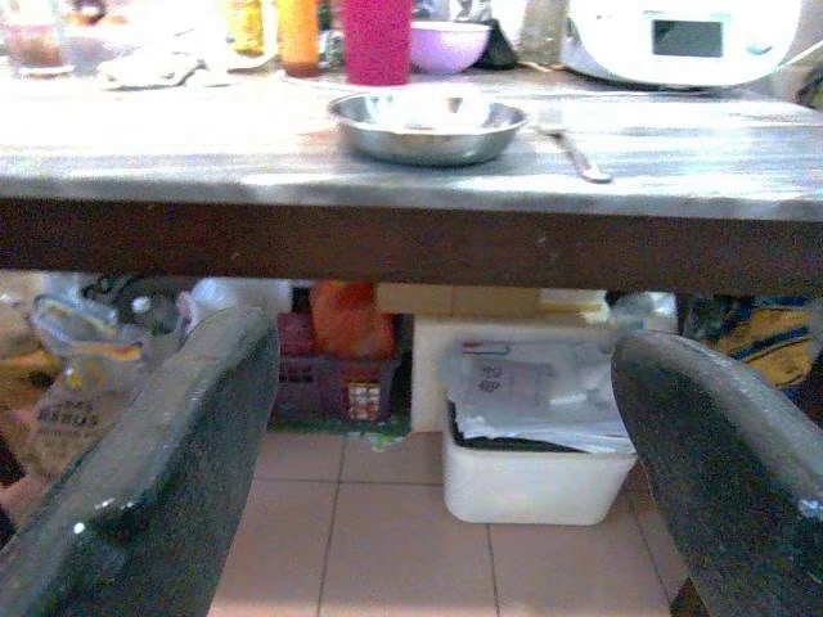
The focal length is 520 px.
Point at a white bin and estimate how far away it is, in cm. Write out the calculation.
Location: (490, 485)
Endpoints: (444, 468), (613, 499)
Size in the image = √((613 - 444)² + (499 - 468)²) = 172 px
Physical size ≈ 30.0 cm
Depth = focal length · physical size / size in the image = 520 · 30.0 / 172 = 90.7 cm
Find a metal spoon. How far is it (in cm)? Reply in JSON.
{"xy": [549, 125], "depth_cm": 49.7}
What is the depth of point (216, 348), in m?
0.077
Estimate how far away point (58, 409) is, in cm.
89.1
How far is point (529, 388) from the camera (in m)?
0.861
